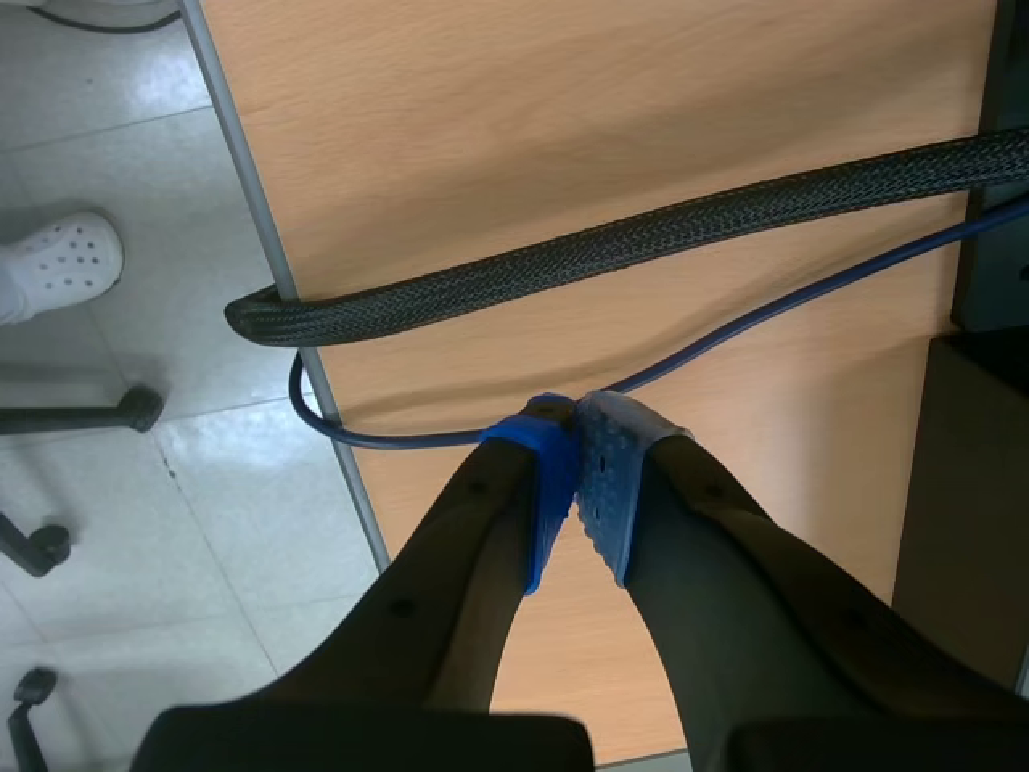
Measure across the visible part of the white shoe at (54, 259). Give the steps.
Actual size ≈ 11.3 cm
Endpoints: (45, 228), (69, 305)
Size in the image = √((69 - 45)² + (305 - 228)²) = 81 px
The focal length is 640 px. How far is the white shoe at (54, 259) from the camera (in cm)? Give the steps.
Distance from the camera = focal length × actual size / size in the image = 640 × 11.3 / 81 = 89.3 cm
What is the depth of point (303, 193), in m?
0.21
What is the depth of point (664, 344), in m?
0.24
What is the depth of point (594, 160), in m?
0.21
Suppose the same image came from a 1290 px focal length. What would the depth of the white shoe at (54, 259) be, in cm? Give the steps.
Distance from the camera = focal length × actual size / size in the image = 1290 × 11.3 / 81 = 180.0 cm
